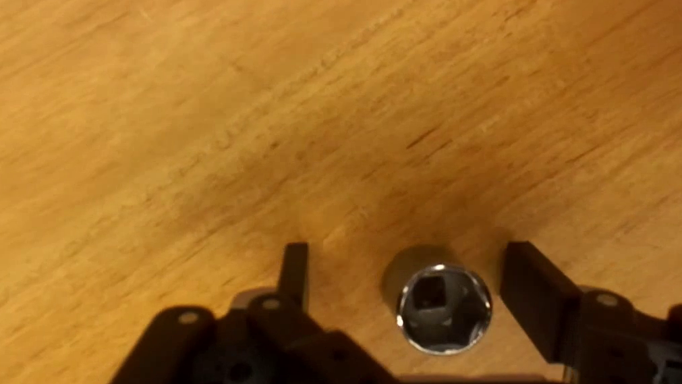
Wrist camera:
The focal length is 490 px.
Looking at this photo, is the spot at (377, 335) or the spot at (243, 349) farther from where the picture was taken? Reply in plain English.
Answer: Farther: the spot at (377, 335)
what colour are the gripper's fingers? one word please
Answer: black
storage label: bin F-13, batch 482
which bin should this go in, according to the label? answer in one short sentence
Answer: it should go in bin F-13.
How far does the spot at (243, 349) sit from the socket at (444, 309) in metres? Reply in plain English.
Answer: Estimated: 0.064 m.
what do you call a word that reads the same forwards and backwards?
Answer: a palindrome
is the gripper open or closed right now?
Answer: it's open
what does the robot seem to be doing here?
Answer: picking up a small metal socket
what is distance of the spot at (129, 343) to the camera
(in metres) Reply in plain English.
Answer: 0.157 m.
